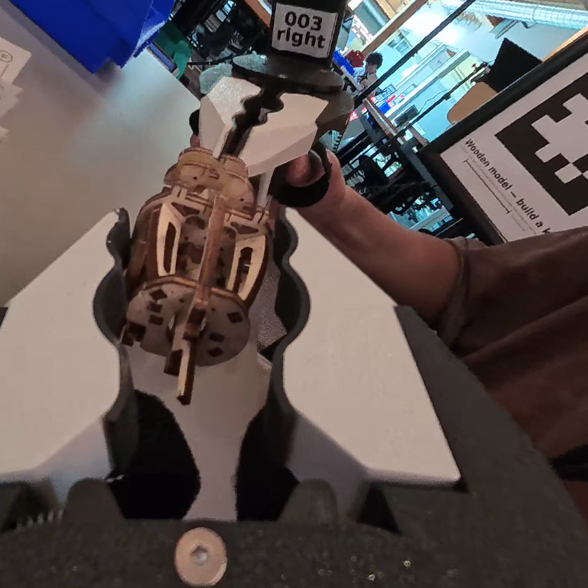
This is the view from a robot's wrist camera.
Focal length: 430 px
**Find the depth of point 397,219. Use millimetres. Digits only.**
4433

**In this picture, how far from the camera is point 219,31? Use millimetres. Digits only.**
2989

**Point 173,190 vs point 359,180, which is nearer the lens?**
point 173,190

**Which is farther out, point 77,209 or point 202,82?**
point 77,209

